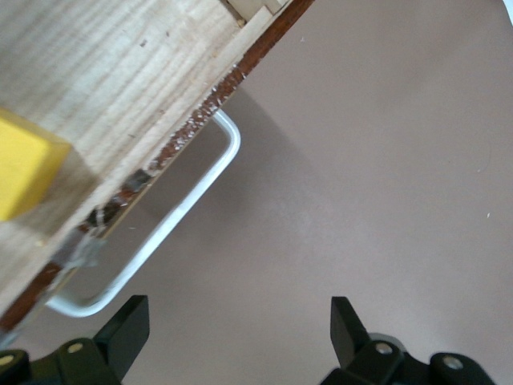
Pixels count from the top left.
> In the wrist camera image, what side-to-side and up-down translation aligns the tool tip with the yellow block? Round it.
The move is 11 centimetres to the left and 8 centimetres up.
> Find: distance between gripper tips and the handle. Round it.
Estimated at 11 centimetres.
